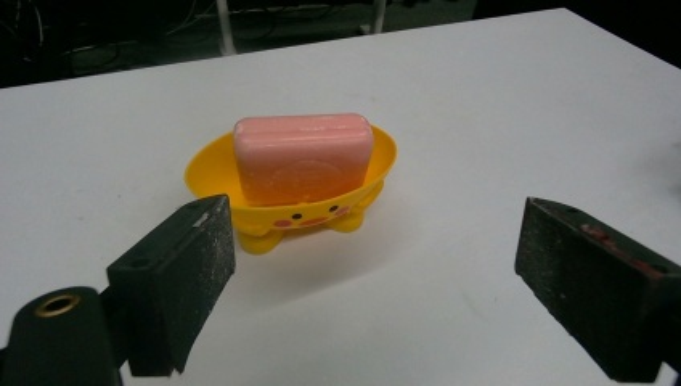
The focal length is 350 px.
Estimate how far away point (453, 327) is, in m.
0.209
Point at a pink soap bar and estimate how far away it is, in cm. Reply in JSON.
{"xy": [304, 153], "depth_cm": 19.0}
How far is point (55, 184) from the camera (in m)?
0.250
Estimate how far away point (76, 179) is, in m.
0.254
